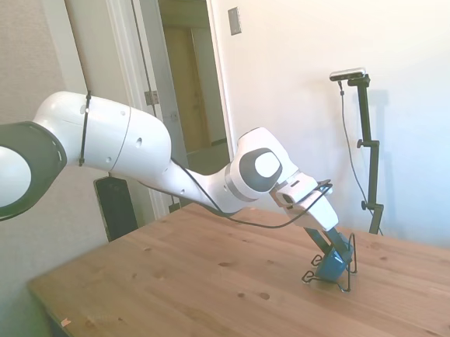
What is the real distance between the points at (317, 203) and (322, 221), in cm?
3.7
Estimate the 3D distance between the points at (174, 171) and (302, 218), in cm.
29.9
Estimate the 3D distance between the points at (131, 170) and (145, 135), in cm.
6.1
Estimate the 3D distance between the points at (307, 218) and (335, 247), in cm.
8.1
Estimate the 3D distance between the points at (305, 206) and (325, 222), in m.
0.049
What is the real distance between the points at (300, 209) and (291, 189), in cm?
6.4
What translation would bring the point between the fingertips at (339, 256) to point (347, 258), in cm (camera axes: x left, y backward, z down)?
-0.4, 4.7, -0.9
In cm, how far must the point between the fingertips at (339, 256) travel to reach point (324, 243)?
5.0
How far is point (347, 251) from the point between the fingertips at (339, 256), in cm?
5.4
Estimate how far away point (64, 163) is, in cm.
38.9
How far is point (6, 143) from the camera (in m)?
0.332
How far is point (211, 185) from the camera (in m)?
0.642
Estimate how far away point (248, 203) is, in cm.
62.1
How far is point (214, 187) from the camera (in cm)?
63.2
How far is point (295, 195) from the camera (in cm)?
60.0
